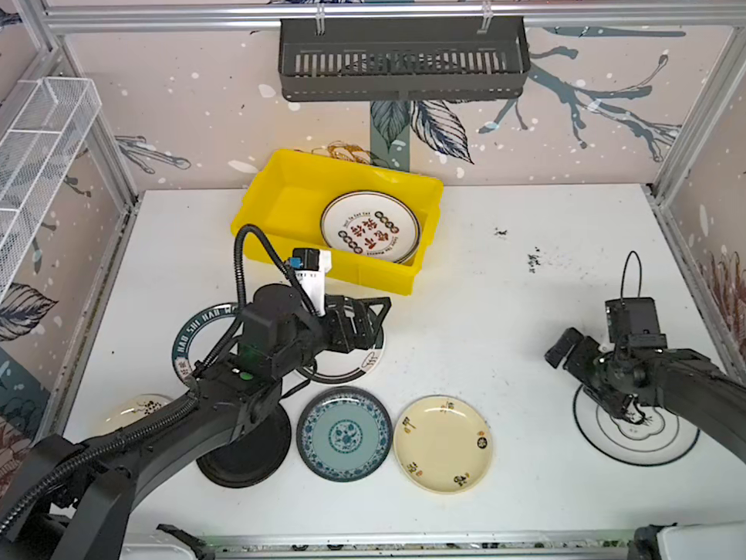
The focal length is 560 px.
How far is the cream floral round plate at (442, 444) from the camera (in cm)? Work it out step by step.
Edge pixels: (407, 479), (478, 408)
Real span: about 15.8 cm
Apparent span = sqrt((478 - 407)^2 + (479 - 408)^2) = 100 px
Depth = focal length * real span / apparent span = 560 * 15.8 / 100 = 88.5 cm
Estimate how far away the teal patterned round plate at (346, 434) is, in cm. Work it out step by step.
Edge pixels: (312, 468), (379, 401)
Real span: about 14.7 cm
Apparent span = sqrt((379 - 312)^2 + (468 - 401)^2) = 95 px
Depth = focal length * real span / apparent span = 560 * 14.7 / 95 = 86.7 cm
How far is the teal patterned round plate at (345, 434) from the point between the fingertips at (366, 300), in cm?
22.5
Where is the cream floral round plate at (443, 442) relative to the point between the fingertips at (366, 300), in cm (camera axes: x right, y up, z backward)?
12.2, -22.5, -3.2
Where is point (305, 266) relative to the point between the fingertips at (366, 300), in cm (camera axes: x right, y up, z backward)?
-8.0, 5.5, 9.2
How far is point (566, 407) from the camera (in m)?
0.92
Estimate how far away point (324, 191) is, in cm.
122.4
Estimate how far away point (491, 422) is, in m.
0.91
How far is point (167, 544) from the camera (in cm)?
61.7
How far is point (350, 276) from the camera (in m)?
1.06
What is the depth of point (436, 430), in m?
0.90
